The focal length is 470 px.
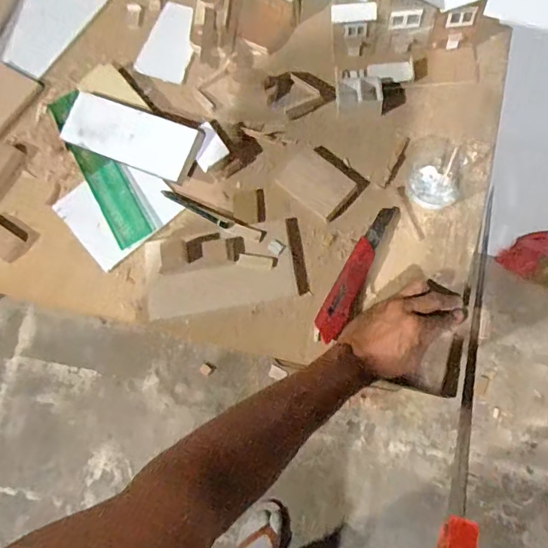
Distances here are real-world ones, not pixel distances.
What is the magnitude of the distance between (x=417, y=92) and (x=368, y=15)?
0.115m

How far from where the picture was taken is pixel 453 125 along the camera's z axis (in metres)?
0.611

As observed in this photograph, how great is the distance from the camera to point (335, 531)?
3.862 ft

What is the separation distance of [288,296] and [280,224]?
0.092m

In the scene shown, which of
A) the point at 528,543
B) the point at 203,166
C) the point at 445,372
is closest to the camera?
the point at 445,372

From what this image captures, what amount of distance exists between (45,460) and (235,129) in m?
1.127

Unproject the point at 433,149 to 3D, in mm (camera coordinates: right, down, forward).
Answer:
(209, -163, 599)

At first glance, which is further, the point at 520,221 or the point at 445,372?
the point at 520,221

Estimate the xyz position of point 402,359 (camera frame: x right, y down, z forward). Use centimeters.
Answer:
(13.7, 9.0, 49.6)

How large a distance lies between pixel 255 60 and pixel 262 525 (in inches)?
41.03

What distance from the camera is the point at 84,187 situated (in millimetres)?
622

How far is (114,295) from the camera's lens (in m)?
0.599

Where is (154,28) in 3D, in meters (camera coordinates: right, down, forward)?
(-0.164, -0.343, 0.670)

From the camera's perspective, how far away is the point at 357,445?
121.4 centimetres

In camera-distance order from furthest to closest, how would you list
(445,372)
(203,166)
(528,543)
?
(528,543) > (203,166) > (445,372)

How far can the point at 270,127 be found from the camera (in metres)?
0.622

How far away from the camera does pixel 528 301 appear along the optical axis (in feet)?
4.127

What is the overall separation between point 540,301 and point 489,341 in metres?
0.180

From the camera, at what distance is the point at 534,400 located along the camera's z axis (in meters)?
1.201

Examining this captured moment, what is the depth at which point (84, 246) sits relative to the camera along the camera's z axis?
23.78 inches

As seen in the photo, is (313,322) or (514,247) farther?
(514,247)

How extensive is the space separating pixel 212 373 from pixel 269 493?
33.8 centimetres
